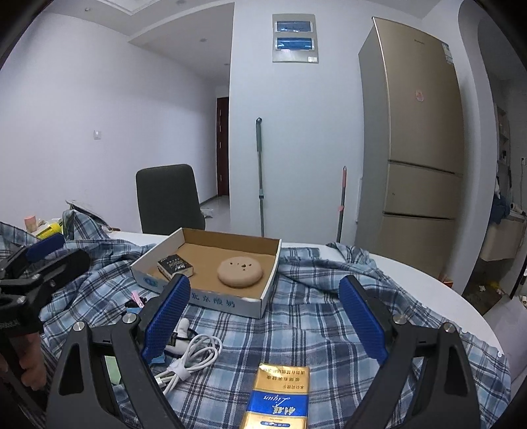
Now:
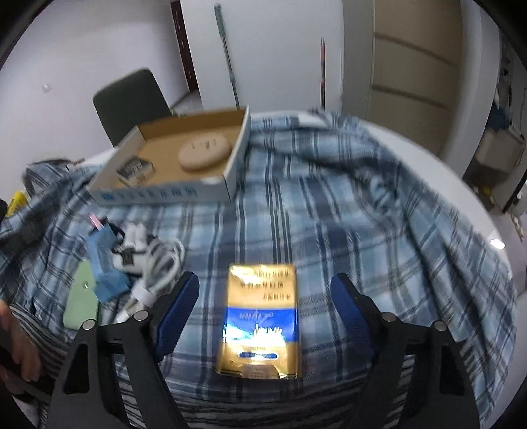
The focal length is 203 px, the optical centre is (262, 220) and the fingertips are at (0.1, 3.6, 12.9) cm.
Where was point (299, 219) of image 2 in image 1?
[314, 336]
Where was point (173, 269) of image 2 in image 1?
[208, 359]
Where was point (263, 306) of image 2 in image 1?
[283, 392]
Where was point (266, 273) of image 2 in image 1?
[287, 371]
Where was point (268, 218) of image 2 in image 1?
[290, 334]
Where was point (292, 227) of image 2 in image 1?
[308, 342]
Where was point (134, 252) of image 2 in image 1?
[177, 337]
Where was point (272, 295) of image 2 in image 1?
[290, 386]
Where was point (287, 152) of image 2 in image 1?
[308, 282]
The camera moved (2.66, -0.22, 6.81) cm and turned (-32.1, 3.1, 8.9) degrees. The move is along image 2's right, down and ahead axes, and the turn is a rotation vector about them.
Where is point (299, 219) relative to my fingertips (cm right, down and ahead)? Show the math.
Same point in image 1: (314, 336)
Lens distortion: too large to triangulate
Estimated depth: about 19.1 cm
Right of the camera = (x - centre x) * depth / focal length = (299 - 262) * 19.1 / 203 = 3.5 cm
Down from the camera = (y - centre y) * depth / focal length = (219 - 220) * 19.1 / 203 = -0.1 cm
Offset = (right, down, depth) - fingertips = (3.5, -0.1, 19.1) - (0.1, 3.6, 12.9) = (3.4, -3.7, 6.2) cm
Between the fingers? no
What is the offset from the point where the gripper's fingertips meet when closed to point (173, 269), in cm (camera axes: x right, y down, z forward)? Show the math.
Same point in image 1: (208, 359)
Lens distortion: too large to triangulate
Estimated depth: about 16.7 cm
Right of the camera: about -8.1 cm
Down from the camera: about 4.5 cm
Offset = (right, down, depth) - fingertips = (-8.1, 4.5, 16.7) - (0.1, 3.6, 12.9) = (-8.2, 0.9, 3.8) cm
Between the fingers? no
